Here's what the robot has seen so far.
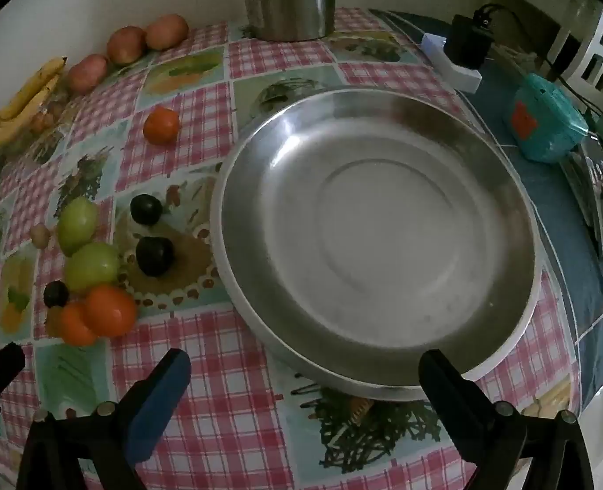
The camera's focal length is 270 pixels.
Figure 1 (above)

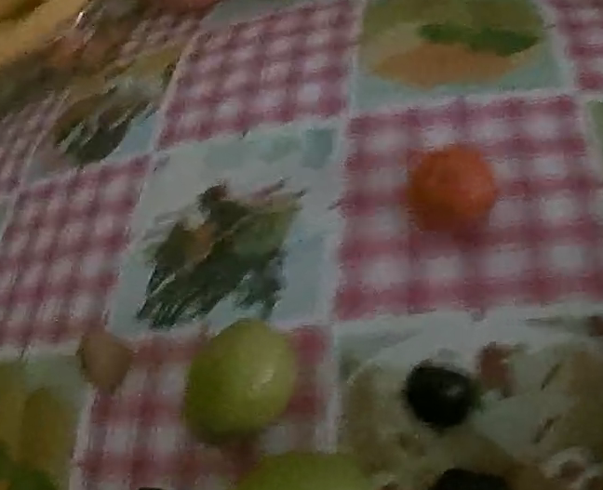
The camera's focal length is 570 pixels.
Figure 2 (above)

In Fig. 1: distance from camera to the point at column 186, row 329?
6.3 in
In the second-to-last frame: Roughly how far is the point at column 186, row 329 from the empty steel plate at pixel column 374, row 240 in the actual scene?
5.6 in
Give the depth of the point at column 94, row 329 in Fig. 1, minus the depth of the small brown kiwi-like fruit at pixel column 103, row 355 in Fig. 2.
-4.5 in
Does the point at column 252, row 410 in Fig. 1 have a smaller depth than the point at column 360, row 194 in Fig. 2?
yes
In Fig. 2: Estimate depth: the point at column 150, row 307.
11.0 in
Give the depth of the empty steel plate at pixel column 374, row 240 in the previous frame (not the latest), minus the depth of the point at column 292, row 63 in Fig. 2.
-6.6 in
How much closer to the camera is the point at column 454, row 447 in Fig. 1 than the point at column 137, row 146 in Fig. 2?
9.5 in
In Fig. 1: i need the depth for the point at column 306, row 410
5.4 in
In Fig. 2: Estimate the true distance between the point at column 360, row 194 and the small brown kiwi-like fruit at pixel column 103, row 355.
5.6 in
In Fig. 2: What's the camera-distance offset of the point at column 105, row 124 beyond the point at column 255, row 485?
8.0 in
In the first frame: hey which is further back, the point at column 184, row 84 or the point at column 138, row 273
the point at column 184, row 84
